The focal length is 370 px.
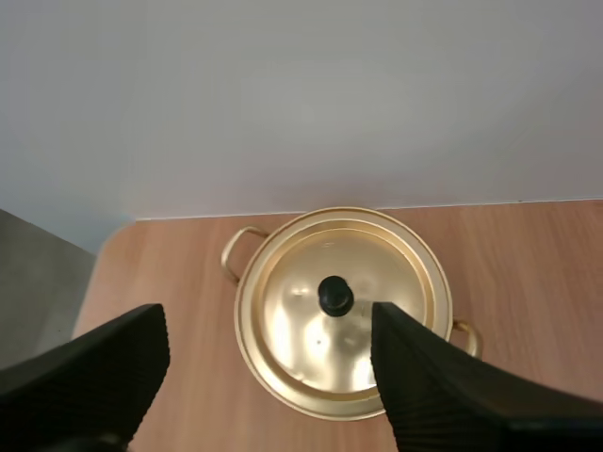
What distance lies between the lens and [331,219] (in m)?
0.322

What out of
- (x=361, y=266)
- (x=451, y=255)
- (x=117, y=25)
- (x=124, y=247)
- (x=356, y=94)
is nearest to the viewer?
(x=117, y=25)

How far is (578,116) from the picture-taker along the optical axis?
26.7cm

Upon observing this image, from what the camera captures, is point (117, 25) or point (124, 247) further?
point (124, 247)

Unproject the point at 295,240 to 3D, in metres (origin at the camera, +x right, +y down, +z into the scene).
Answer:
(-0.011, 0.014, 0.324)

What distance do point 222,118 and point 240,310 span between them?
15.4cm

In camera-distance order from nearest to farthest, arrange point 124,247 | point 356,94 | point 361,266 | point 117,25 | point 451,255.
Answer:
1. point 117,25
2. point 356,94
3. point 361,266
4. point 451,255
5. point 124,247

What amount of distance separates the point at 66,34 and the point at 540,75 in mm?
296

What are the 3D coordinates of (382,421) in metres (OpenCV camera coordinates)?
(0.064, 0.169, 0.312)

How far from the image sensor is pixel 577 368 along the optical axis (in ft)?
0.990

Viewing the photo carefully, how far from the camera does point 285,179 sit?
36.2 centimetres

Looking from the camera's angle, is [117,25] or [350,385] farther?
[350,385]

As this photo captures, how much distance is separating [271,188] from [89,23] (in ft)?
0.685

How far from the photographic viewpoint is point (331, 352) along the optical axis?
0.273 meters

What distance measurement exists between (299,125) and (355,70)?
68 millimetres

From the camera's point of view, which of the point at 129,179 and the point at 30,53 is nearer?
the point at 30,53

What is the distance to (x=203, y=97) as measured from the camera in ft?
0.863

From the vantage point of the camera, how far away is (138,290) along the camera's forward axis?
41.9 centimetres

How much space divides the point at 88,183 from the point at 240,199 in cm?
16.0

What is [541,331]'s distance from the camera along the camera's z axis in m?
0.319

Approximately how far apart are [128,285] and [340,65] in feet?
1.134

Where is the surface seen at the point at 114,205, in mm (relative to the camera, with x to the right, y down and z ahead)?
(-229, -23, 430)

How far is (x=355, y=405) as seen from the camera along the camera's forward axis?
25.4 centimetres
